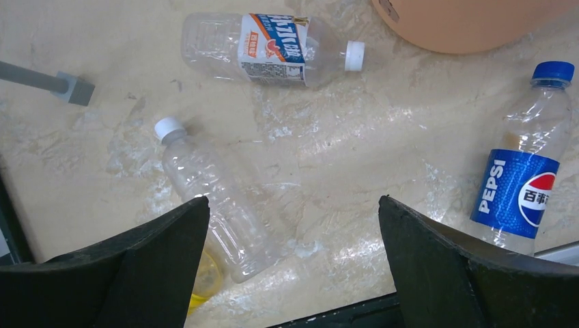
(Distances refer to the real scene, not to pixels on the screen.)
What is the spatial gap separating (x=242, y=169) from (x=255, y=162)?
0.75 inches

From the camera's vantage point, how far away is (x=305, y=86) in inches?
14.12

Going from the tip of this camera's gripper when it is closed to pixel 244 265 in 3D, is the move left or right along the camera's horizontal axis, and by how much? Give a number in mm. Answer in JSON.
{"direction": "left", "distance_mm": 51}

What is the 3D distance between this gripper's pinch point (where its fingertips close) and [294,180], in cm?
21.6

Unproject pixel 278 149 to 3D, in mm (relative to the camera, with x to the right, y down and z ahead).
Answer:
(-20, -23, 366)

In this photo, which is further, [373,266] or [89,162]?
[89,162]

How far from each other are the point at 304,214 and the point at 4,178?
44.6cm

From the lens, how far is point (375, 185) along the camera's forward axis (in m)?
0.349

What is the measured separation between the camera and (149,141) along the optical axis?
393mm

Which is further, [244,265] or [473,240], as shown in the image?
[244,265]

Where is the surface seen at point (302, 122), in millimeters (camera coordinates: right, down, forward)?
(8, -55, 360)

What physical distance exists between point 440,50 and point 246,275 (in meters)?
0.326

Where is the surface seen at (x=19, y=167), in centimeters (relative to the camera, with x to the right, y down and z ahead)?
(-40.2, -0.2, 42.7)

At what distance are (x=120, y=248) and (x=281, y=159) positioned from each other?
0.936 ft

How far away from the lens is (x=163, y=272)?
0.328 feet

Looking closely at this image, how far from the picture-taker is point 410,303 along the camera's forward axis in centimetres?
10.8

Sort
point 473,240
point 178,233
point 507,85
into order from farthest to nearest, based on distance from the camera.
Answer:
point 507,85, point 178,233, point 473,240

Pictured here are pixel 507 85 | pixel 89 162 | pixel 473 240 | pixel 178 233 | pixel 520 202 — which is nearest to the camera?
pixel 473 240

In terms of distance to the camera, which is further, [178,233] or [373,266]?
[373,266]

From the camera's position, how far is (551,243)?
321 millimetres

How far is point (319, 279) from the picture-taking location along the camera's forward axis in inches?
14.28

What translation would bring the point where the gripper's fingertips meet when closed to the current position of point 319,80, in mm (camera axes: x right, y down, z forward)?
(28, -122, 178)

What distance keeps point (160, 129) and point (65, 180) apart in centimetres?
19.3

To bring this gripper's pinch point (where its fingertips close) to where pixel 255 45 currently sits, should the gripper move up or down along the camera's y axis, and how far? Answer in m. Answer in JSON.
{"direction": "up", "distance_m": 0.150}

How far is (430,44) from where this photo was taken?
332 millimetres

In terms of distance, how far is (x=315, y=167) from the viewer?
359 mm

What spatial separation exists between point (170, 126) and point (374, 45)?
0.841 feet
